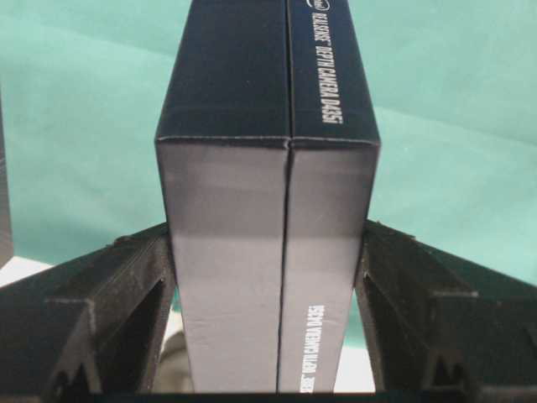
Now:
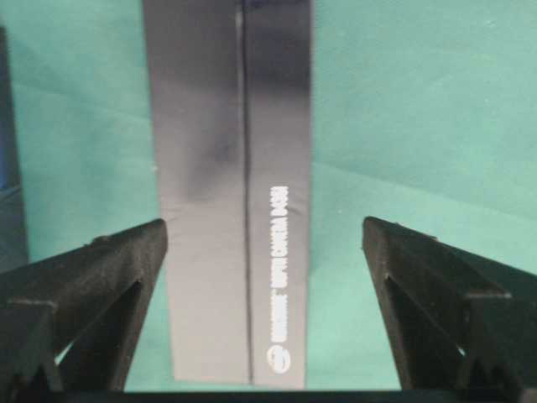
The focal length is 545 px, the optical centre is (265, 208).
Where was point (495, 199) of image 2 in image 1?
[444, 117]
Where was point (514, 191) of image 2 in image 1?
[455, 111]
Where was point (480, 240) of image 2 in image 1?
[436, 143]
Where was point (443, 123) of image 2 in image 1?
[411, 71]
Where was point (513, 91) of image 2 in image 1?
[451, 51]
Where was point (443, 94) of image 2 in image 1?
[410, 54]
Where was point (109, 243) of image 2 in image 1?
on the gripper
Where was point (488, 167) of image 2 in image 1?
[439, 97]
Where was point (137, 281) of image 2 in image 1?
on the gripper
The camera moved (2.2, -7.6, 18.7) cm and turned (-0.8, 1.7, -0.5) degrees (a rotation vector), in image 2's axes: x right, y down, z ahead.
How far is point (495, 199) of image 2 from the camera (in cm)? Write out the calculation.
Match in image 1: (444, 117)
Lens distortion: small
With the camera's turn undone = (444, 117) rotated by (0.8, -1.7, 0.5) degrees = (427, 112)
Parallax in y = 112 - 199 = -87 px
Pixels from centre = 112 - 208 = -96 px
Depth = (focal length · move down - pixels from centre · move ahead) / parallax = (545 · (-7.6) - (-96) · 18.7) / (-87) = (-4142 - (-1795.2)) / (-87) = -2346.8 / (-87) = 27.0 cm
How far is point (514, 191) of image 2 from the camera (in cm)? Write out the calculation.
Match in image 1: (455, 111)
Lens distortion: small
With the camera's turn undone = (455, 111) rotated by (0.8, -1.7, 0.5) degrees = (438, 106)
Parallax in y = 106 - 191 = -85 px
Pixels from centre = 106 - 208 = -102 px
Depth = (focal length · move down - pixels from centre · move ahead) / parallax = (545 · (-7.6) - (-102) · 18.7) / (-85) = (-4142 - (-1907.4)) / (-85) = -2234.6 / (-85) = 26.3 cm
